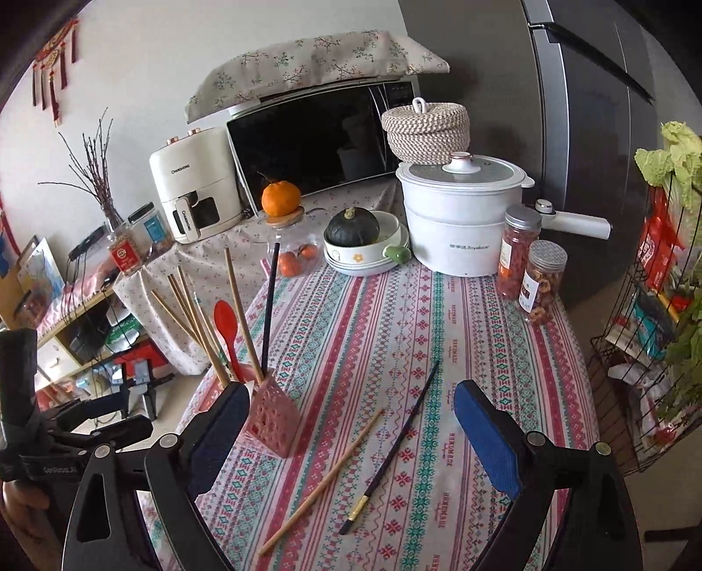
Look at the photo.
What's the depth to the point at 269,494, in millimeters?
249 mm
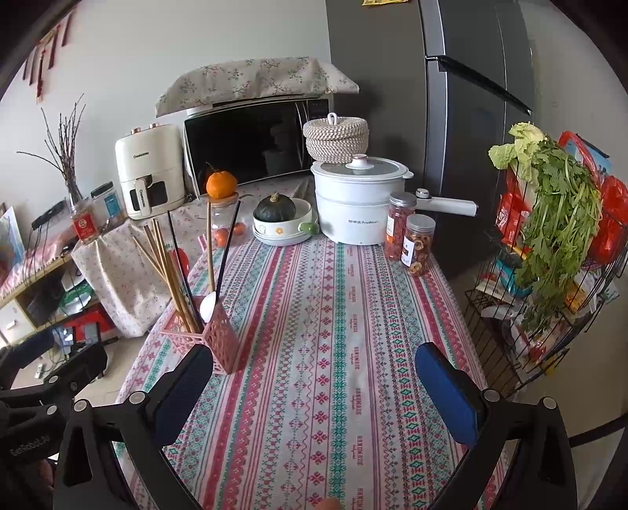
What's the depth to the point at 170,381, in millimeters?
71 mm
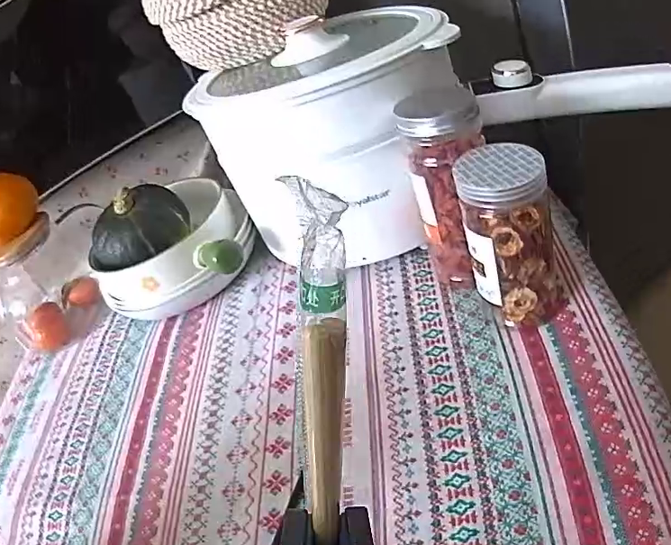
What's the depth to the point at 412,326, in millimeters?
408 mm
